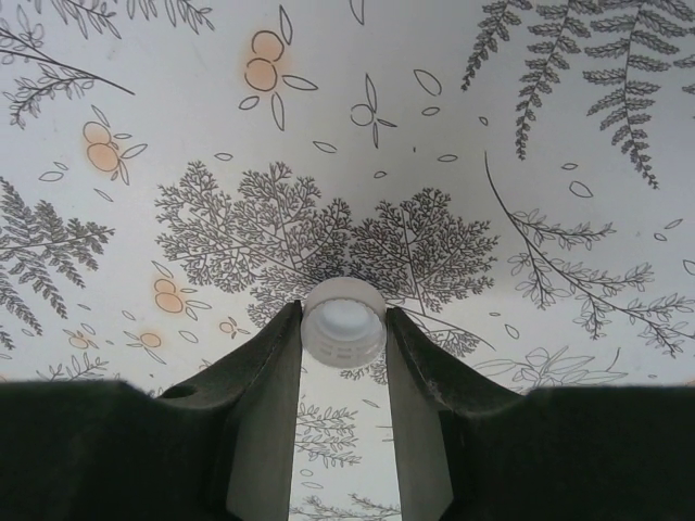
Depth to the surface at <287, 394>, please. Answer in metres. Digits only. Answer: 0.103
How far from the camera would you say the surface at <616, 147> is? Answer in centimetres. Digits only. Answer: 12.7
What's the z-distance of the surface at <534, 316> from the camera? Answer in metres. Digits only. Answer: 0.160
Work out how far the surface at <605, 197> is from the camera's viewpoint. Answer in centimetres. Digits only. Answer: 13.5
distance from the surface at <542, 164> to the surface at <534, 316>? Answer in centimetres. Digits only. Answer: 6.0
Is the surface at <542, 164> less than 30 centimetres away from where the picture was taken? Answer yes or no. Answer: Yes.
